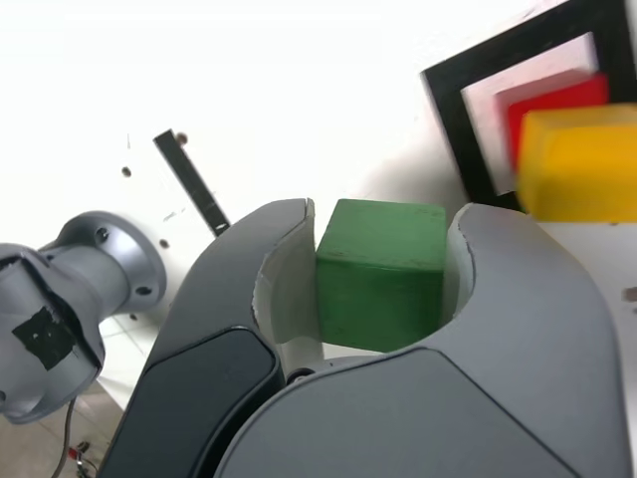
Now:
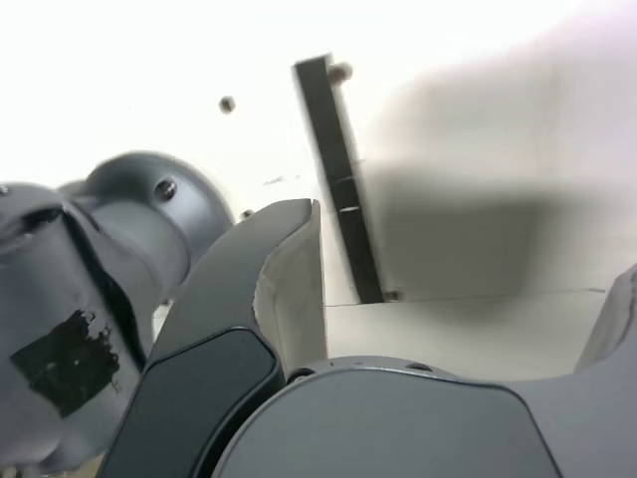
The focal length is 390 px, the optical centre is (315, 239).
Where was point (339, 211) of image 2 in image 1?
[215, 229]
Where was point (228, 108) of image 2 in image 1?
[128, 173]
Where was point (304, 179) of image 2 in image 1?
[187, 211]
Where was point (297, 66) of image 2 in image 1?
[155, 139]
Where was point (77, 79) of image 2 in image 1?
[41, 172]
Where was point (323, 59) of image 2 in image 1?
[170, 132]
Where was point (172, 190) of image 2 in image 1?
[107, 234]
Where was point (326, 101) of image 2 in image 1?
[181, 157]
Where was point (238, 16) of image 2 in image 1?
[115, 117]
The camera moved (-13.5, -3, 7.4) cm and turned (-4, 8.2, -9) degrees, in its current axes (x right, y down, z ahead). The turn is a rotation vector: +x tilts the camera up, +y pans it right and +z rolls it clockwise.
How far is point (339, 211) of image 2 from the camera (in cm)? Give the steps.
In image 1: (215, 229)
Lens distortion: small
Corrected for the turn = (215, 229) rotated by (4, -8.2, 9) degrees = (157, 180)
Parallax in x = 157 - 339 = -182 px
Pixels from centre = 157 - 315 = -158 px
Depth = (focal length × move right - pixels from centre × move ahead) / parallax = (390 × (-13.5) - (-158) × 7.4) / (-182) = (-5265 - (-1169.2)) / (-182) = -4095.8 / (-182) = 22.5 cm
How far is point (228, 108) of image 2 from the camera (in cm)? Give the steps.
In image 1: (128, 173)
Lens distortion: small
Corrected for the turn = (128, 173) rotated by (4, -8.2, 9) degrees = (66, 102)
Parallax in x = 66 - 228 = -162 px
Pixels from centre = 66 - 315 = -249 px
Depth = (focal length × move right - pixels from centre × move ahead) / parallax = (390 × (-13.5) - (-249) × 7.4) / (-162) = (-5265 - (-1842.6)) / (-162) = -3422.4 / (-162) = 21.1 cm
